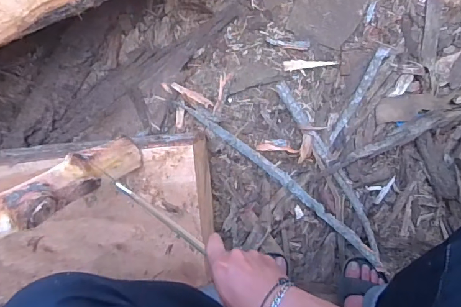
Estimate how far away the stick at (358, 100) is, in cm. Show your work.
Endpoints: (387, 46), (328, 144)
Real size ≈ 24.6 cm
Size in the image = √((387 − 328)² + (144 − 46)²) = 114 px
Focal length ≈ 420 px
Depth = focal length × real size ÷ size in the image = 420 × 24.6 ÷ 114 = 90.6 cm
